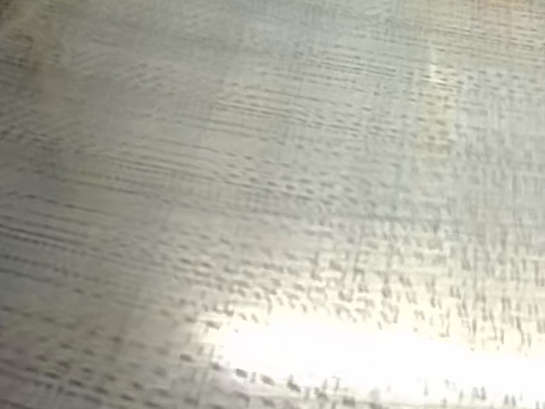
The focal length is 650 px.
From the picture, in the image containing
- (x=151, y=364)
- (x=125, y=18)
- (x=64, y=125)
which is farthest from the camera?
(x=125, y=18)

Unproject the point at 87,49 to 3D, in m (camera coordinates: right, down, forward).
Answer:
(-0.121, -0.107, 0.485)

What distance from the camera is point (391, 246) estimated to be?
348 mm

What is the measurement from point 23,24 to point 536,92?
0.37m

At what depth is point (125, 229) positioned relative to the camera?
0.37m

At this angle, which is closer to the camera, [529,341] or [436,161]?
[529,341]

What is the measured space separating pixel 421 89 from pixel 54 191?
213 millimetres

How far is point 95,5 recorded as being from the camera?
0.52m

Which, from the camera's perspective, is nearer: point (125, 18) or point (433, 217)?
point (433, 217)

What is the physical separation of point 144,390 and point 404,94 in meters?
0.21

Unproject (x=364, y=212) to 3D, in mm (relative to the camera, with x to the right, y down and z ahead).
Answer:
(51, 4, 361)

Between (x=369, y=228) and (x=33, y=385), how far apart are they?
16.8 cm

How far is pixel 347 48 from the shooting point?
44.5cm

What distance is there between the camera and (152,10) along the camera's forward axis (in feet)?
1.65

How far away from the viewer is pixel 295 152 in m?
0.39

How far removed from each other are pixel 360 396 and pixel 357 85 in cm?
19.8

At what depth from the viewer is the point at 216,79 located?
43.9 cm

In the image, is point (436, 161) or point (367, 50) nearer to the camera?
point (436, 161)

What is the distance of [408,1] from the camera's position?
18.61 inches

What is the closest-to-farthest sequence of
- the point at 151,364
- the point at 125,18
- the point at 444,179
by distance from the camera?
1. the point at 151,364
2. the point at 444,179
3. the point at 125,18

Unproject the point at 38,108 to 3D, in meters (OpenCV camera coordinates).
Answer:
(-0.138, -0.061, 0.446)

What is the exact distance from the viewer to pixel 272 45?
1.502 ft

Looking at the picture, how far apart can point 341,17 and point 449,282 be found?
9.08 inches
